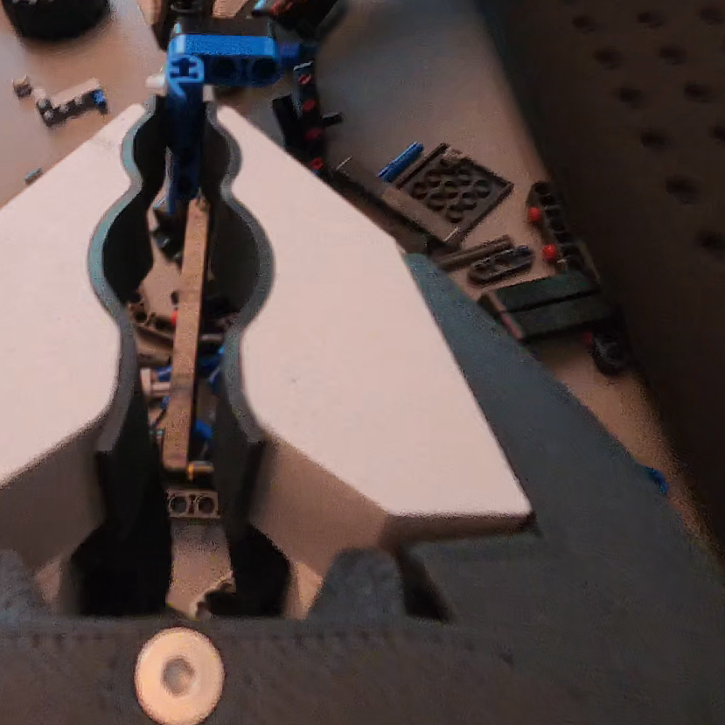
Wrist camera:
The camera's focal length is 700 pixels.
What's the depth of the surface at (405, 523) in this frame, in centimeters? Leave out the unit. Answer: 7.1
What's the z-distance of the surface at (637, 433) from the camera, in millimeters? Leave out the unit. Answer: 242
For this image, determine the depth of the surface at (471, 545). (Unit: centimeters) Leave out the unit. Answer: 7.1
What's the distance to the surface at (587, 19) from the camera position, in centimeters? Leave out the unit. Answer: 29.0
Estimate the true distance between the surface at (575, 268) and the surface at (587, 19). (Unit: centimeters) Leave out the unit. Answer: 11.1
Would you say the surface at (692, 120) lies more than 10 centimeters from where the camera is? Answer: yes
